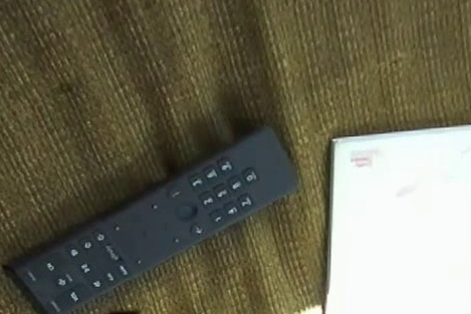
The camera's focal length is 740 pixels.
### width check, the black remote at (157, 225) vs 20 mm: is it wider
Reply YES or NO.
YES

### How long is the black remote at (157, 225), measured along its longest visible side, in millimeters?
173

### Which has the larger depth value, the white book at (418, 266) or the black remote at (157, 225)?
white book

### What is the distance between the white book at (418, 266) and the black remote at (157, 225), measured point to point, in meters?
0.185

